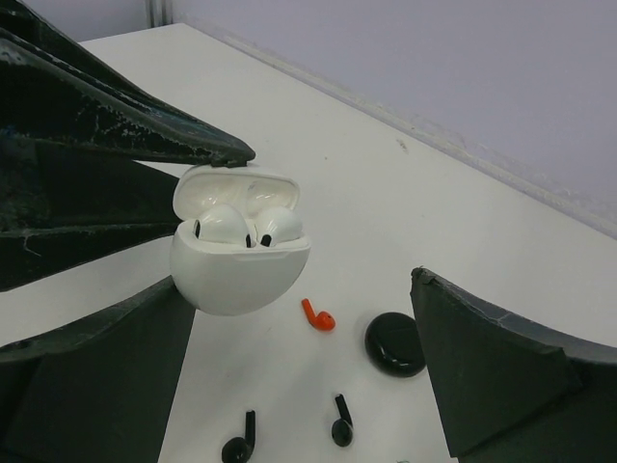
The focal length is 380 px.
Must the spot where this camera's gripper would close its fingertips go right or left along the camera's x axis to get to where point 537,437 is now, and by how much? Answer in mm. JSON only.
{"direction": "right", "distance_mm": 46}

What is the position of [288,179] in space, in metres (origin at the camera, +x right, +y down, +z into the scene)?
(-0.007, -0.019, 0.134)

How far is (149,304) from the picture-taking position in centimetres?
10.4

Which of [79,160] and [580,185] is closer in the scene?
[79,160]

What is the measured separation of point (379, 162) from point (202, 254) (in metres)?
0.390

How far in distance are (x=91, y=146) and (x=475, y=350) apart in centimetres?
11.0

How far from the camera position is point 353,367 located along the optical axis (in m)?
0.269

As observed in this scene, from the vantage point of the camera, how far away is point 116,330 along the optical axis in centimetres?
8.6

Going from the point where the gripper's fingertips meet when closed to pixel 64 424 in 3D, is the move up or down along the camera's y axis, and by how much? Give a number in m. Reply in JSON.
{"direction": "down", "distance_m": 0.018}

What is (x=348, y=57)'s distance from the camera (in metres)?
0.525

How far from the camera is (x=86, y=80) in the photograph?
0.105m

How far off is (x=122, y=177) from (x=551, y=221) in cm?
48.8

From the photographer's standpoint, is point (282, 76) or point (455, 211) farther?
point (282, 76)

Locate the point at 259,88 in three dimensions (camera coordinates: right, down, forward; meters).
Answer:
(-0.070, -0.207, 0.539)

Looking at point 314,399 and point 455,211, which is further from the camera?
point 455,211

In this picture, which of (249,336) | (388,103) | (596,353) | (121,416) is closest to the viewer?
(596,353)

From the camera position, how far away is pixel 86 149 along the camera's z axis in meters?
0.095

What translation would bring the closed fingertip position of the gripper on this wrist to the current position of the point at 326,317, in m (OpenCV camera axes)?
(0.015, 0.046, 0.131)

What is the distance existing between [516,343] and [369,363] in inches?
8.29

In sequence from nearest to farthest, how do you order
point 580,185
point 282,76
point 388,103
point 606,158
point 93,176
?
point 93,176, point 606,158, point 580,185, point 388,103, point 282,76

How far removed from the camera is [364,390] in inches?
10.22

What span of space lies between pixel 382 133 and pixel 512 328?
1.526 ft

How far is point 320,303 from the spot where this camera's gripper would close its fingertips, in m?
0.158

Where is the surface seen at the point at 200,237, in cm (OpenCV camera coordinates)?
(-3.2, 0.1, 11.1)

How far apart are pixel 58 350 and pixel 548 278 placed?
0.428 m

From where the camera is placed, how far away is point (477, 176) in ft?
1.623

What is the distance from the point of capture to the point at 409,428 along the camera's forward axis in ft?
0.811
